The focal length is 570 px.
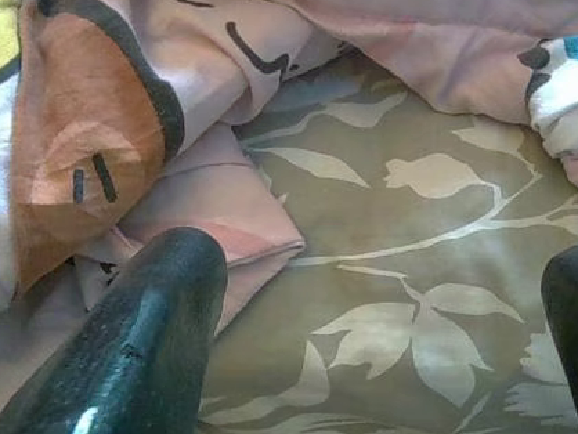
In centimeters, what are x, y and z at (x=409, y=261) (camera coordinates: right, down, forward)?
(5.3, 2.0, 23.9)

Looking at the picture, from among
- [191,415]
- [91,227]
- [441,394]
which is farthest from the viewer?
[441,394]

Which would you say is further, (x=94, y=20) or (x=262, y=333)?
(x=262, y=333)

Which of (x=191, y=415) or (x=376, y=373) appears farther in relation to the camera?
(x=376, y=373)

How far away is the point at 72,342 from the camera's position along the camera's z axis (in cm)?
6.8

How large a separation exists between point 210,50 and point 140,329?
0.18 meters

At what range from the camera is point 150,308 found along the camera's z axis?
0.07m

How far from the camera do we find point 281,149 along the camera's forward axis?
0.865 ft

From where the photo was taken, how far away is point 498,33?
237 mm

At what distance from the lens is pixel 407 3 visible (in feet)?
0.76

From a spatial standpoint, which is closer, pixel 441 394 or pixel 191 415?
pixel 191 415

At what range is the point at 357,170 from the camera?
0.26 metres

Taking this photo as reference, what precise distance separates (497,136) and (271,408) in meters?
0.17

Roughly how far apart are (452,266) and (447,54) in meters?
0.09

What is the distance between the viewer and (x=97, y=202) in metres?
0.21

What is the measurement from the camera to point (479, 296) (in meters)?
0.23

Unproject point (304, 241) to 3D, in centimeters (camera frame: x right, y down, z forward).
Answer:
(0.7, 1.1, 24.9)

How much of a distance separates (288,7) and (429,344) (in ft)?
0.52

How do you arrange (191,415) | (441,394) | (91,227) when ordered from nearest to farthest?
(191,415) < (91,227) < (441,394)

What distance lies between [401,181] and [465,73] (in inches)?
2.21

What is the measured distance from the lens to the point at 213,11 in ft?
0.78

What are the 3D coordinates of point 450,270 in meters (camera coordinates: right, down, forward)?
(0.069, 0.023, 0.234)

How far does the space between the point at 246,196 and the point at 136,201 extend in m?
0.05
